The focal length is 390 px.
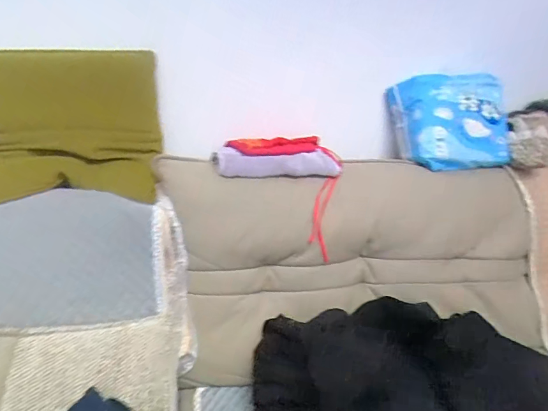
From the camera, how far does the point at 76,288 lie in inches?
31.74

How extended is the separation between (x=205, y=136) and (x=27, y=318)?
0.784 m

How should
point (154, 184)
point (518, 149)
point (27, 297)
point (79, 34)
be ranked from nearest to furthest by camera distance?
point (27, 297), point (154, 184), point (79, 34), point (518, 149)

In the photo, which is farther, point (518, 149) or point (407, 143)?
point (407, 143)

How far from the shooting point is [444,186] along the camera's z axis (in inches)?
45.07

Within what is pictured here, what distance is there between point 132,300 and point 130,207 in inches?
8.07

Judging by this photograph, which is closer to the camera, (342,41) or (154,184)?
(342,41)

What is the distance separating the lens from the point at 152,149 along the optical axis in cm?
98.6

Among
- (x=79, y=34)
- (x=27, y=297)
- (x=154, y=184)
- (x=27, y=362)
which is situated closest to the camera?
(x=27, y=362)

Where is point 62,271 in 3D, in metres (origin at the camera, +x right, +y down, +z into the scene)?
(-0.445, 0.138, 0.802)

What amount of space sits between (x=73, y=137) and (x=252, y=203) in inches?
18.01

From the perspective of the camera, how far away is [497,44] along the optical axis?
1120 millimetres

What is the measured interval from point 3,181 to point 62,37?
1.583 ft

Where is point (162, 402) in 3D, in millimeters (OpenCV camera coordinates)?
(-220, 389, 760)

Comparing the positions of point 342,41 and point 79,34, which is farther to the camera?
point 79,34

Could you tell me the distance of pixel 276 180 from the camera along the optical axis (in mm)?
978

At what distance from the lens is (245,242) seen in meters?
0.936

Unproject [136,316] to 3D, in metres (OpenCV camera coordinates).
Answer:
(-0.301, 0.243, 0.838)

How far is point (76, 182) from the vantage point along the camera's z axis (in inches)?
34.23

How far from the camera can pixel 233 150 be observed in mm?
976

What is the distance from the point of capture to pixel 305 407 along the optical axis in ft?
2.513

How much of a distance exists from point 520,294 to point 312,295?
605 millimetres

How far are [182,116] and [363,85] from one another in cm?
58.0
